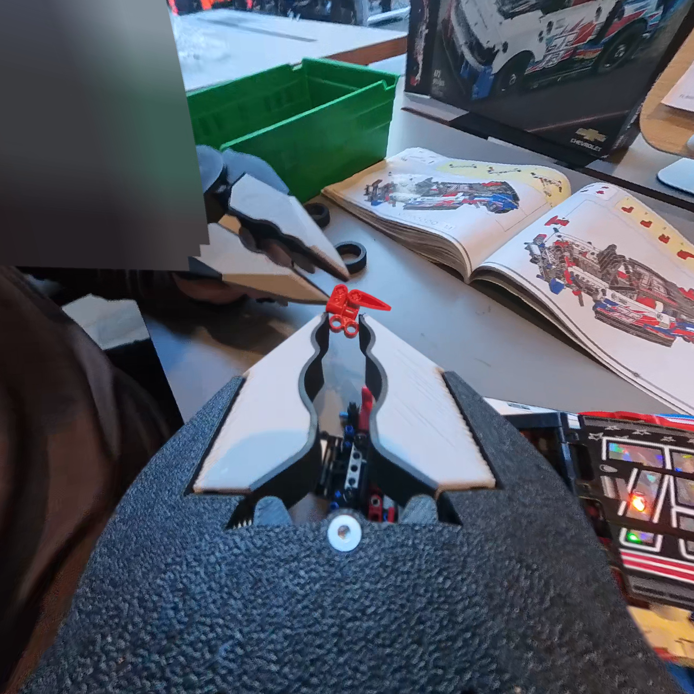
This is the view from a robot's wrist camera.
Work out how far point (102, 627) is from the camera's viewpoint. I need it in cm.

4.4

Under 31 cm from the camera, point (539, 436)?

yes

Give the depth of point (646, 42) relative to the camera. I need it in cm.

34.1

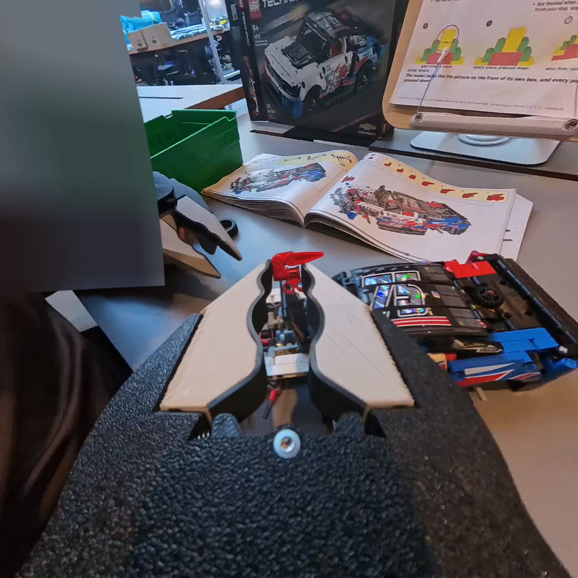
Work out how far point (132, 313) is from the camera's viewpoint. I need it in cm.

31.9

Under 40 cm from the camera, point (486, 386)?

yes

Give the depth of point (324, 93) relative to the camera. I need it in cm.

57.4

